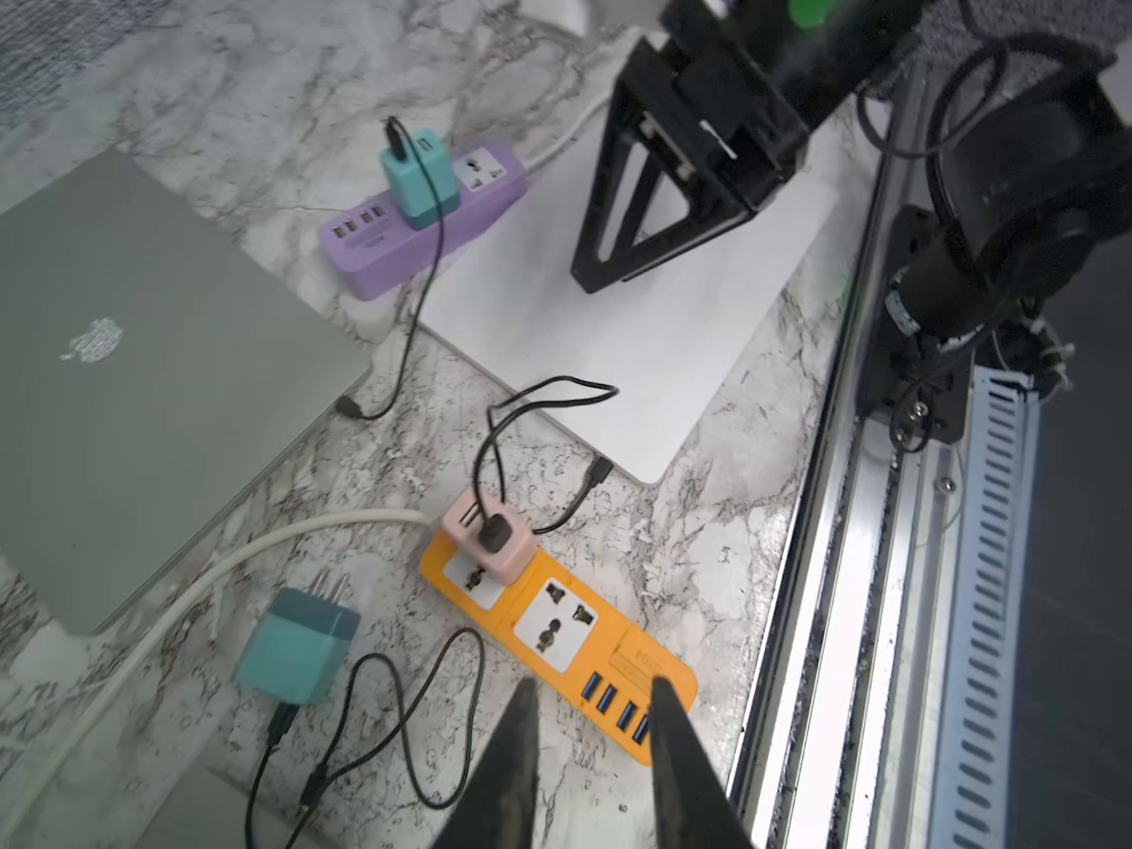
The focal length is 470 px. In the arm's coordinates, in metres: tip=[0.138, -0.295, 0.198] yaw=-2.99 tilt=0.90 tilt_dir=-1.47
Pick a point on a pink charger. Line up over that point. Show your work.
Pink charger: pixel (513, 558)
Where the gripper would land: (564, 679)
Gap right in the image ~ -0.024 m
Gap up in the image ~ 0.048 m
Image right, in the arm's axes = (cos(yaw), sin(yaw)) = (cos(-2.99), sin(-2.99)) = (-0.989, -0.151)
Image up, in the arm's axes = (-sin(yaw), cos(yaw)) = (0.151, -0.989)
Move = gap right * image right + gap up * image up = -0.024 * (-0.989, -0.151) + 0.048 * (0.151, -0.989) = (0.031, -0.044) m
Target = tip + move = (0.138, -0.295) + (0.031, -0.044) = (0.169, -0.339) m
Length of the move = sqrt(0.031**2 + (-0.044)**2) = 0.054 m
Lined up before moving (within 0.02 m)? 0.054 >= 0.02, so no
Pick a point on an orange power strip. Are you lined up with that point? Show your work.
Orange power strip: pixel (550, 625)
Where the gripper would land: (564, 679)
Gap right in the image ~ -0.008 m
Gap up in the image ~ 0.023 m
Image right, in the arm's axes = (cos(yaw), sin(yaw)) = (cos(-2.99), sin(-2.99)) = (-0.989, -0.151)
Image up, in the arm's axes = (-sin(yaw), cos(yaw)) = (0.151, -0.989)
Move = gap right * image right + gap up * image up = -0.008 * (-0.989, -0.151) + 0.023 * (0.151, -0.989) = (0.011, -0.022) m
Target = tip + move = (0.138, -0.295) + (0.011, -0.022) = (0.149, -0.317) m
Length of the move = sqrt(0.011**2 + (-0.022)**2) = 0.025 m
Lined up (within 0.02 m)? 0.025 >= 0.02, so no
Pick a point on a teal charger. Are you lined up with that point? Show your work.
Teal charger: pixel (419, 180)
Where the gripper would land: (564, 679)
Gap right in the image ~ -0.100 m
Gap up in the image ~ 0.281 m
Image right, in the arm's axes = (cos(yaw), sin(yaw)) = (cos(-2.99), sin(-2.99)) = (-0.989, -0.151)
Image up, in the arm's axes = (-sin(yaw), cos(yaw)) = (0.151, -0.989)
Move = gap right * image right + gap up * image up = -0.100 * (-0.989, -0.151) + 0.281 * (0.151, -0.989) = (0.141, -0.263) m
Target = tip + move = (0.138, -0.295) + (0.141, -0.263) = (0.279, -0.558) m
Length of the move = sqrt(0.141**2 + (-0.263)**2) = 0.298 m
Lined up (within 0.02 m)? 0.298 >= 0.02, so no
